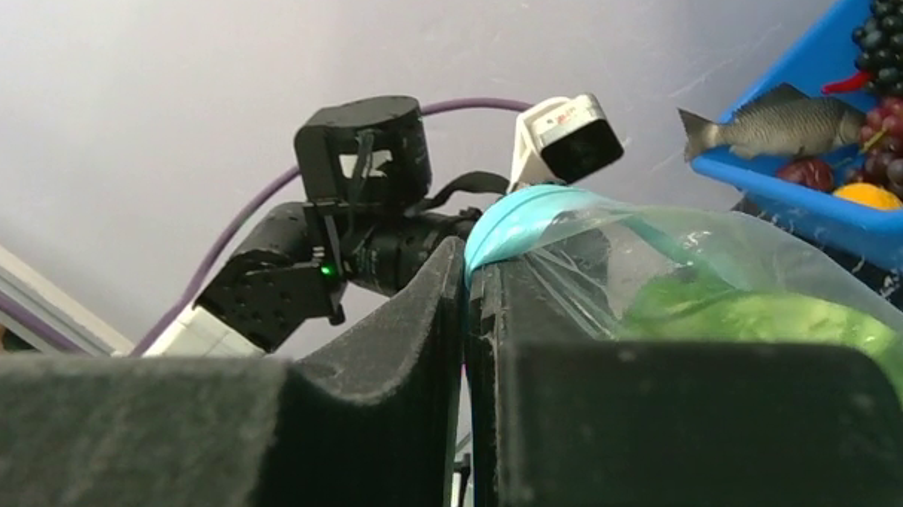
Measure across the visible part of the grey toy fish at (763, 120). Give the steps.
Actual span ≈ 18.0 cm
Edges: (684, 124), (863, 117)
Apparent span = √((863 − 684)² + (124 − 117)²) = 179 px
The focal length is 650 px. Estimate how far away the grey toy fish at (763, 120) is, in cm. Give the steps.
Depth = focal length × actual span ÷ apparent span = 650 × 18.0 ÷ 179 = 65.4 cm
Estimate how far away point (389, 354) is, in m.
0.080
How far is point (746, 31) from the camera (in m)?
0.780
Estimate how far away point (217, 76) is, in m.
0.683
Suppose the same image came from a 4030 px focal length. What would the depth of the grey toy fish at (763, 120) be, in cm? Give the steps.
Depth = focal length × actual span ÷ apparent span = 4030 × 18.0 ÷ 179 = 405.3 cm
